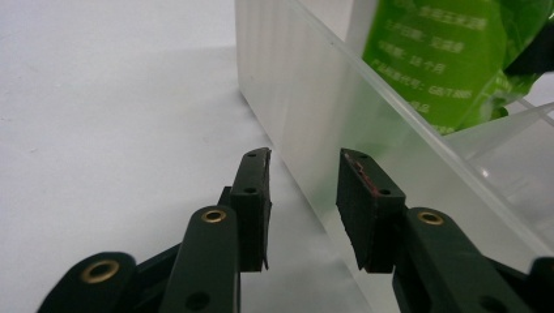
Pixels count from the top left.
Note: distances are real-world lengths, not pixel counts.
How far does point (383, 253) sit from point (201, 189)? Answer: 0.110 m
What distance is there between point (51, 22) and point (156, 110)? Answer: 0.143 m
Please report the distance between the lens and point (115, 232). Answer: 0.135 m
